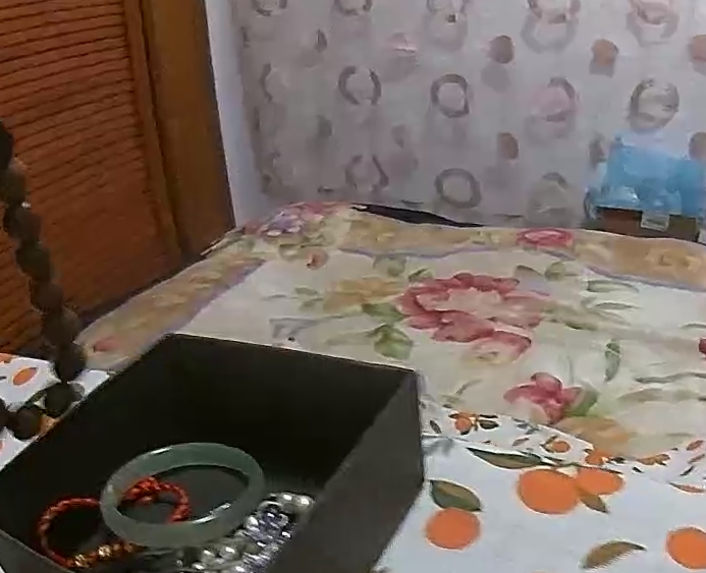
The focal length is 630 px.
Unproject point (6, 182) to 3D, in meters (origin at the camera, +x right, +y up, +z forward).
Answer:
(-0.100, 0.036, 0.163)

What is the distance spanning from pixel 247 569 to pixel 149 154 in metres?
1.264

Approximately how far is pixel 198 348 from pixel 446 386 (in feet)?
1.944

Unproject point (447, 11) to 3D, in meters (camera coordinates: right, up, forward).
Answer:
(0.273, 0.909, 1.888)

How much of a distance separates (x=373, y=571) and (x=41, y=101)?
1123 mm

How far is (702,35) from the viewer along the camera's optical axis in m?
1.585

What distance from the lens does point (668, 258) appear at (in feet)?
3.783

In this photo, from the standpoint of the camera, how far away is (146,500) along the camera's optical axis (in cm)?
25.6

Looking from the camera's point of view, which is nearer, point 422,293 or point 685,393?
point 685,393

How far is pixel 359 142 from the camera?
2.187 metres

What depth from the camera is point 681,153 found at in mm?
1743

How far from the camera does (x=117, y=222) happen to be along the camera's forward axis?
1261mm

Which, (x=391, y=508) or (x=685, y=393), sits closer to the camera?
(x=391, y=508)

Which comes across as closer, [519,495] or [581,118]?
[519,495]

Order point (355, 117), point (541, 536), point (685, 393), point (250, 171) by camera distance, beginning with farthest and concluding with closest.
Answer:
1. point (250, 171)
2. point (355, 117)
3. point (685, 393)
4. point (541, 536)

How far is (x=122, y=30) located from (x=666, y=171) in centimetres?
152.4

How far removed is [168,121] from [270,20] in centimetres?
98.7

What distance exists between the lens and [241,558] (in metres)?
0.201

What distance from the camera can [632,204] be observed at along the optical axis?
174.8 centimetres

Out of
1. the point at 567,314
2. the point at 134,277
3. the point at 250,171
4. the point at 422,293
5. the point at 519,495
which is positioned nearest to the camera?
the point at 519,495

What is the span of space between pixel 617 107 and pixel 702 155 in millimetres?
297

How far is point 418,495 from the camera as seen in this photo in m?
0.239

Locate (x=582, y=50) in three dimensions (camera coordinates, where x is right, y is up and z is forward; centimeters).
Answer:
(66.6, 77.2, 177.1)
